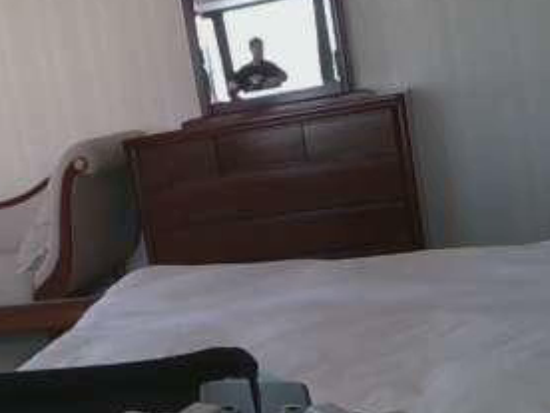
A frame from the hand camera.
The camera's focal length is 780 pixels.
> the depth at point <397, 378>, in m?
Somewhere near 0.96 meters.
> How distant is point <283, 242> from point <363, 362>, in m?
It's about 2.18 meters.
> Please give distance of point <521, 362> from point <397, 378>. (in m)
I'd say 0.14 meters.
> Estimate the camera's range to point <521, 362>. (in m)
That's 0.92 meters.
